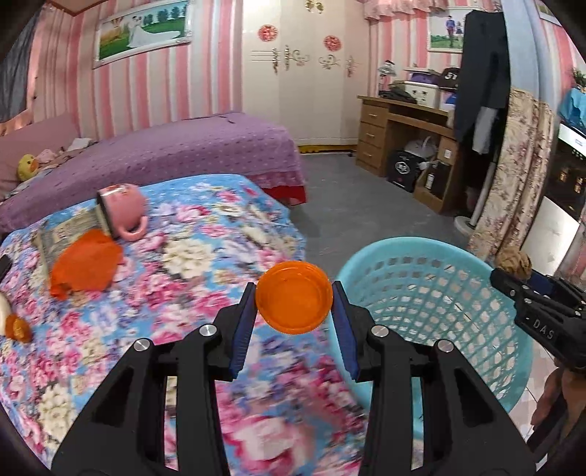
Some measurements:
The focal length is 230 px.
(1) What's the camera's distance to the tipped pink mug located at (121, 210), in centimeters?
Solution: 25.0
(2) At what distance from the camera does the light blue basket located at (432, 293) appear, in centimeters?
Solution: 28.7
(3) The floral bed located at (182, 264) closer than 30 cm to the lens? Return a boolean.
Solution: True
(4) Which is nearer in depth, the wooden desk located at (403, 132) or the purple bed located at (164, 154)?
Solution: purple bed
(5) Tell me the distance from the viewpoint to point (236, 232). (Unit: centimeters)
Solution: 27.6
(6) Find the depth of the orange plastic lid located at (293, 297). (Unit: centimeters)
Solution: 11.4
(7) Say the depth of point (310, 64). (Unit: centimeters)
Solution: 197.8
